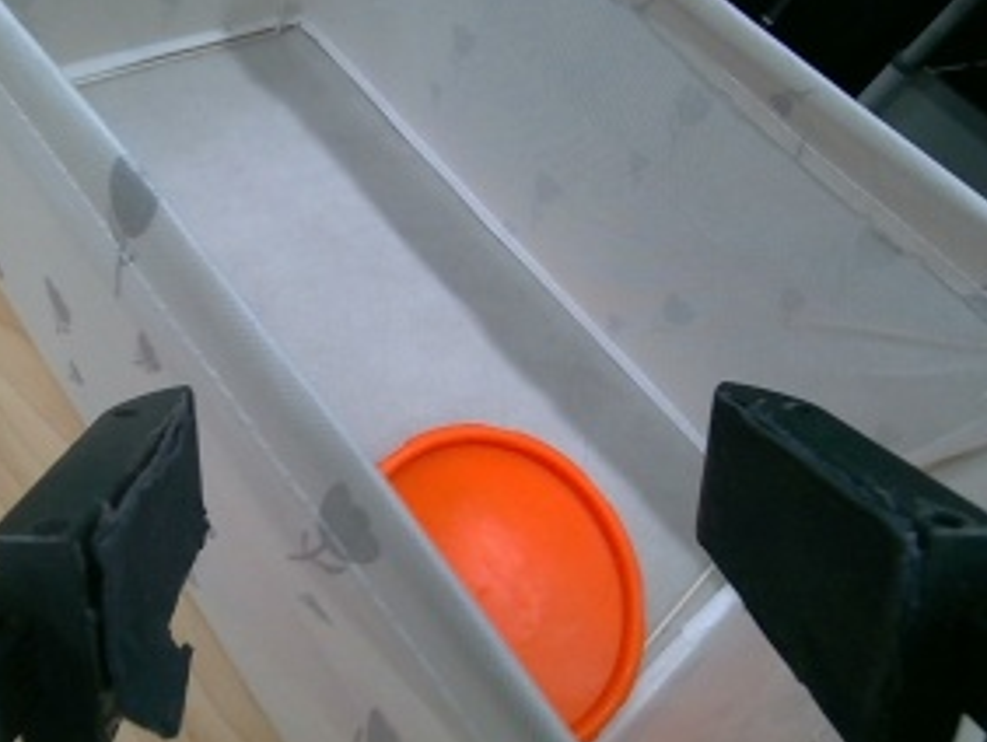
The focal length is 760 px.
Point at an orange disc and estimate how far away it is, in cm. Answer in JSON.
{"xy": [533, 565], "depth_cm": 35.8}
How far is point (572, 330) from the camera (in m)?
0.45
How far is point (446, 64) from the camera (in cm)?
45.7
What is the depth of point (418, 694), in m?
0.17
